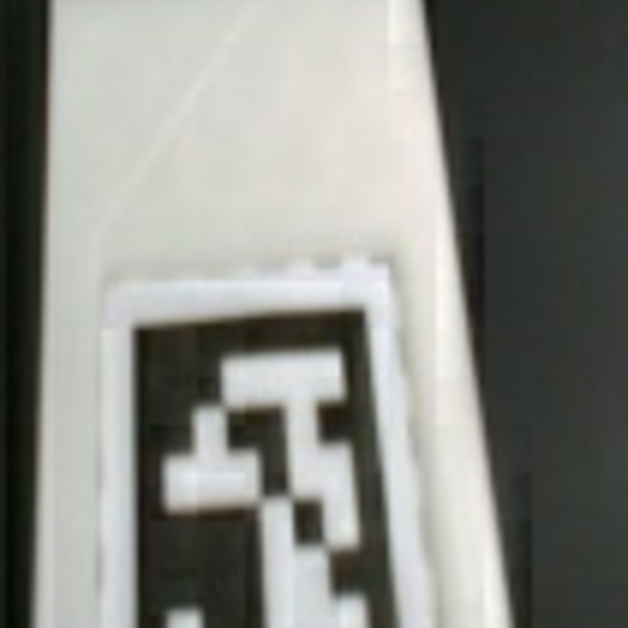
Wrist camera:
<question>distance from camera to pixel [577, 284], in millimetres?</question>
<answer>227</answer>
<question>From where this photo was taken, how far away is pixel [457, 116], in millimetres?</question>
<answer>238</answer>
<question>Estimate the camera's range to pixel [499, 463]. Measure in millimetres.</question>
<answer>215</answer>
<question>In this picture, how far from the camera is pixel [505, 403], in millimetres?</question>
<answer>219</answer>
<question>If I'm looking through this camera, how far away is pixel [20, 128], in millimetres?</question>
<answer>231</answer>
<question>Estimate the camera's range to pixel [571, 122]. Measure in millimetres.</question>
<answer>239</answer>
